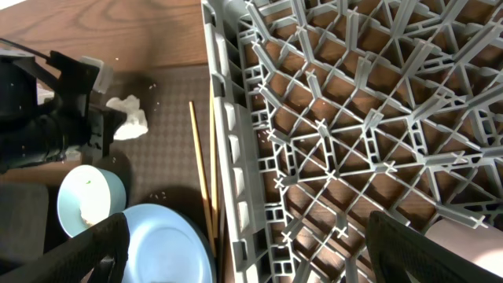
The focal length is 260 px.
If this photo were printed across a two-page spread, which page would the light blue cup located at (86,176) be on, right or left?
Left

If this photo were mirrored horizontally, on which side of the gripper would the light blue cup appear, right or left?
Right

